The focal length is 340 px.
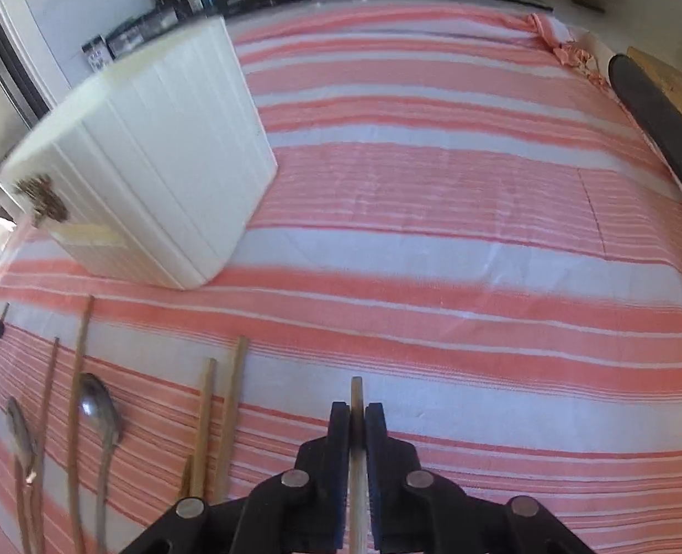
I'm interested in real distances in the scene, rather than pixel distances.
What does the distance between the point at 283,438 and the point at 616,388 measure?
6.36 inches

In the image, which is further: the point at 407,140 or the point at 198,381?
the point at 407,140

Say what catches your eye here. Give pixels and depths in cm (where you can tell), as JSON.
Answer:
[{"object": "spoon", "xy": [101, 414], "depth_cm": 14.1}, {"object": "dark board", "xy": [676, 133]}]

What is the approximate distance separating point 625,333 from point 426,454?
12.2 centimetres

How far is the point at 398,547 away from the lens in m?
0.056

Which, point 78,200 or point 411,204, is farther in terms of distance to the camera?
point 411,204

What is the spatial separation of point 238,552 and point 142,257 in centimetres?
16.5

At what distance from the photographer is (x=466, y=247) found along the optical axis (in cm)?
17.3

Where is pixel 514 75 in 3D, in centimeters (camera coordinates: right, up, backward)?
(18.3, 22.9, -29.0)

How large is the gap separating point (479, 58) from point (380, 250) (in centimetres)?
32.0

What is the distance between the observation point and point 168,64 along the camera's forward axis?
11.9 centimetres

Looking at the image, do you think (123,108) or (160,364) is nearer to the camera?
(123,108)

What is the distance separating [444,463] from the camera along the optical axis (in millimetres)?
120

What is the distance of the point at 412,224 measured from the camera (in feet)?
0.614

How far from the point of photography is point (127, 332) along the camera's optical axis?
18.5 cm

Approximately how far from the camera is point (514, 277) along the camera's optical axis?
0.158 m

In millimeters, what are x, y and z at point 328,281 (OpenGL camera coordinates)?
(-7, -3, -177)

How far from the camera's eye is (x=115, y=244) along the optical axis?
161 millimetres
